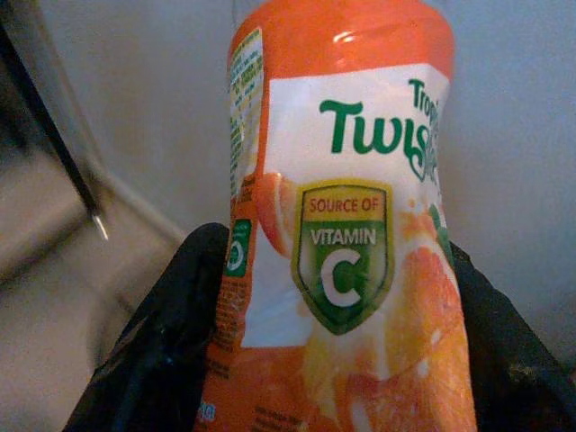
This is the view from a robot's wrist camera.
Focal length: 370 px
Camera distance of point column 202, row 346? Reply in plain English. Answer: Close to 65 mm.
Point column 245, row 182 and point column 552, row 162: which one is nearer to the camera? Reply in plain English. Answer: Point column 245, row 182.
Range to point column 243, row 250? Reply in plain English. Answer: Around 66 mm.
